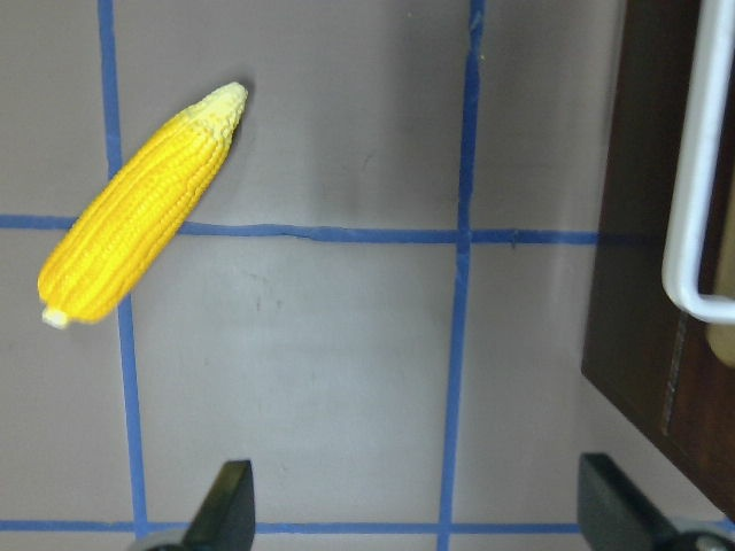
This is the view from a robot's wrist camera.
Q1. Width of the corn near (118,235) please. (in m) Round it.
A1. approximately 0.05 m

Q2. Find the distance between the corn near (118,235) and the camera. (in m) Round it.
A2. approximately 0.32 m

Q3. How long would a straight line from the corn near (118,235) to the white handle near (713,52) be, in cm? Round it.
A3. approximately 33 cm

